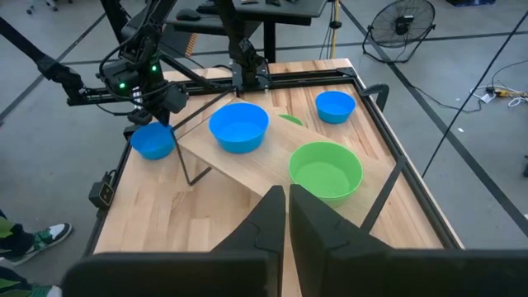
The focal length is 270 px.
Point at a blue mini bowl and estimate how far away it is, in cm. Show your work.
Location: (151, 141)
Endpoints: (132, 145), (171, 137)
Span in pixels = sqrt((171 - 132)^2 + (145 - 137)^2) = 40 px
True span ≈ 10.6 cm
Depth = focal length * true span / span in pixels = 270 * 10.6 / 40 = 71.5 cm
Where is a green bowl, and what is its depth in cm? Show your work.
Location: (325, 169)
Endpoints: (296, 150), (356, 188)
Span in pixels = sqrt((356 - 296)^2 + (188 - 150)^2) = 71 px
True span ≈ 11.8 cm
Depth = focal length * true span / span in pixels = 270 * 11.8 / 71 = 44.9 cm
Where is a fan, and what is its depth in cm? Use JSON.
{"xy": [402, 25], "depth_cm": 255.6}
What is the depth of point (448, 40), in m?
3.021
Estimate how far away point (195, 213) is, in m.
0.611
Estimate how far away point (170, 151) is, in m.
0.740
